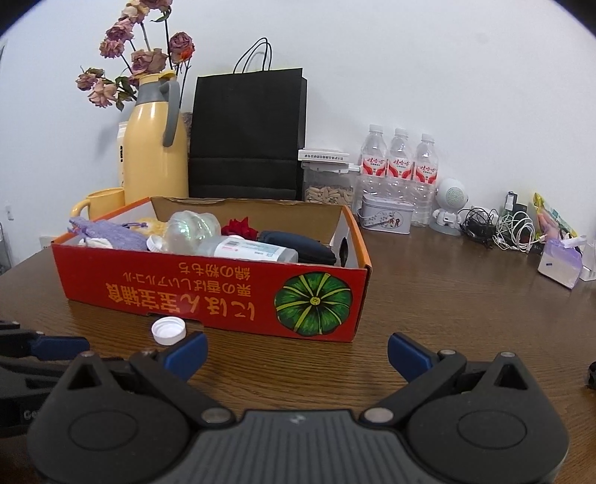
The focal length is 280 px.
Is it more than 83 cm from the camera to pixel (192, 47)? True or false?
False
